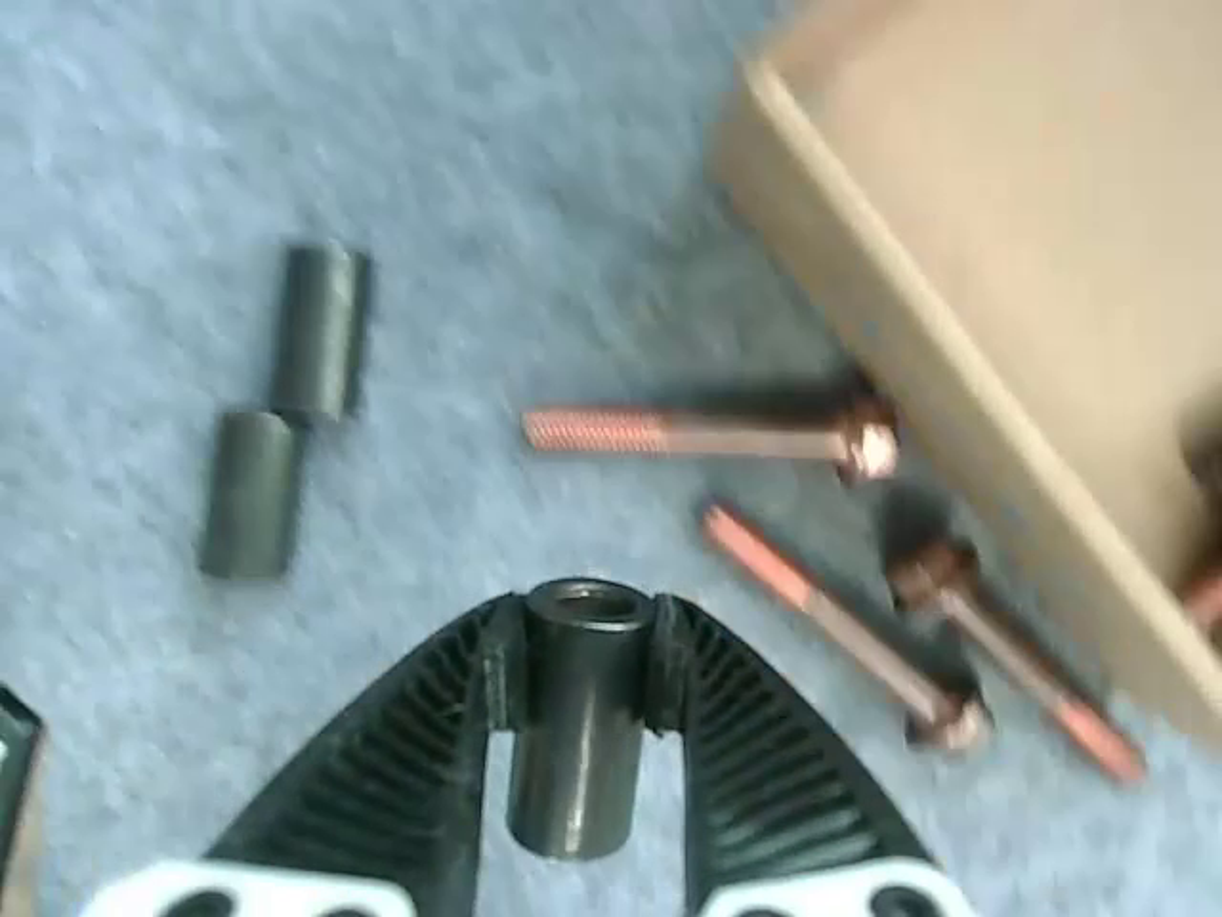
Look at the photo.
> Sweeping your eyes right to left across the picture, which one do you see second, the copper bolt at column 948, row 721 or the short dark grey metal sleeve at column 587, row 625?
The short dark grey metal sleeve.
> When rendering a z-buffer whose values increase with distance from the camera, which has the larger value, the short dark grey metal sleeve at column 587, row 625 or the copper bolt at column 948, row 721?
The copper bolt.
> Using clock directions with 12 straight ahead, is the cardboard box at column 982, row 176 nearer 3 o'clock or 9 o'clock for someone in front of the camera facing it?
9 o'clock.
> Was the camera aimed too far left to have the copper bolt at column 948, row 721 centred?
Yes.
